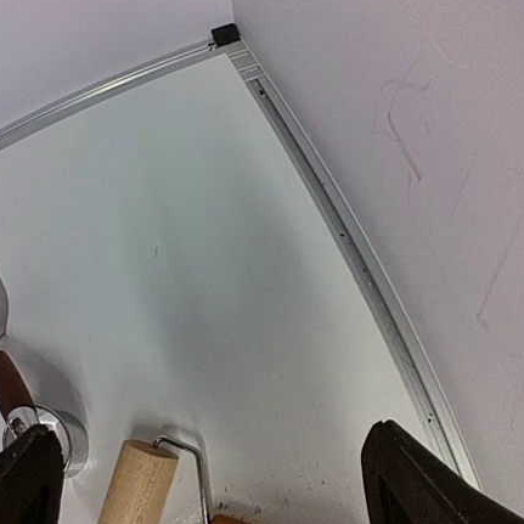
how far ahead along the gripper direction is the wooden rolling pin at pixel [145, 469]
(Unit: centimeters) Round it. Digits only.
9
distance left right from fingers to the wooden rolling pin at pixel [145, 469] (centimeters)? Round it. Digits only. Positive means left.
5
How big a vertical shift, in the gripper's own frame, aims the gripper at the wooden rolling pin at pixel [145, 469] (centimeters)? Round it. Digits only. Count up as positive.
-16
